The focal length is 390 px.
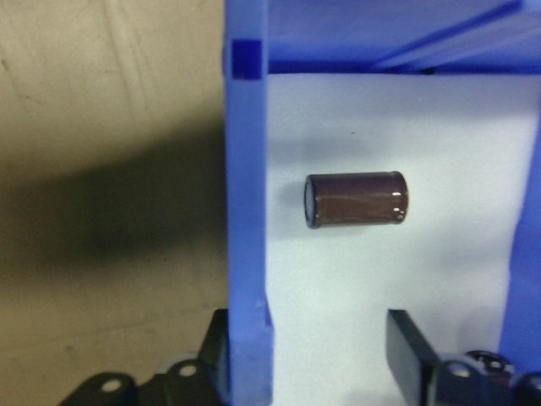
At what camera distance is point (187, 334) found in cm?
27.8

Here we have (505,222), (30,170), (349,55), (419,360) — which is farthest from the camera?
(505,222)

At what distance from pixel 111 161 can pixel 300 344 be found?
0.182m

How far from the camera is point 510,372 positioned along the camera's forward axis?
28.0cm

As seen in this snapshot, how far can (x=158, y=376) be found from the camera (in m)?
0.104

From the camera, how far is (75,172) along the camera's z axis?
25.1 cm

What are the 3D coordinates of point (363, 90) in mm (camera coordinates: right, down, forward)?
(57, -72, 250)

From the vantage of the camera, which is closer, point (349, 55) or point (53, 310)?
point (349, 55)

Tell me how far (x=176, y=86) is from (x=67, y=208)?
0.350 feet

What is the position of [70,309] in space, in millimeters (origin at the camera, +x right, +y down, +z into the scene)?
(-140, 73, 269)

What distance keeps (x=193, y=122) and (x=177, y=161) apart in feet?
0.092

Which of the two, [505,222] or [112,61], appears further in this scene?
[505,222]

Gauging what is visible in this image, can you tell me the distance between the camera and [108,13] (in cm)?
23.4

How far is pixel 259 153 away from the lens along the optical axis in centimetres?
10.7

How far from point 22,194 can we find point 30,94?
64 millimetres

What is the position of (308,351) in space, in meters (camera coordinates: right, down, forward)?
(0.025, 0.108, 0.285)

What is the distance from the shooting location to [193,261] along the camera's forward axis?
268 millimetres

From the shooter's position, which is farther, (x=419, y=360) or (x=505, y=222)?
(x=505, y=222)

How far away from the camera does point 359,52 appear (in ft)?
0.638

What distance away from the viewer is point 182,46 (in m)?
0.240

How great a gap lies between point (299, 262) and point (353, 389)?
0.362ft

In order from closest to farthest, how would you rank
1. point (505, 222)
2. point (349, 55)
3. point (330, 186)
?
point (349, 55) < point (330, 186) < point (505, 222)

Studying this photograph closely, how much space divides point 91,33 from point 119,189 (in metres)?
0.096
